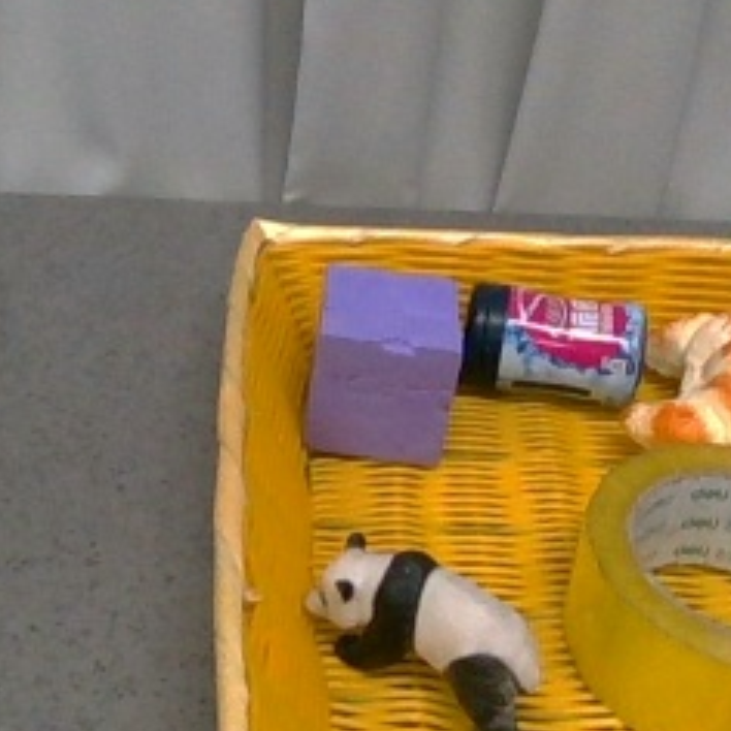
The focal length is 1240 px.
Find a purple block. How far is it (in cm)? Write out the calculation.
Position in the image: (391, 336)
Edges: (373, 455), (399, 275)
Size in pixels = √((399 - 373)² + (455 - 275)²) = 182 px
Actual size ≈ 7.8 cm
Distance = focal length · actual size / size in pixels = 1240 · 7.8 / 182 = 53.1 cm
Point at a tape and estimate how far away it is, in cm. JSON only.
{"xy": [723, 695], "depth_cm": 39.3}
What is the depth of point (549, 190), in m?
0.736
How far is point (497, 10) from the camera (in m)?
0.681
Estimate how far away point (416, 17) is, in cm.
67.0
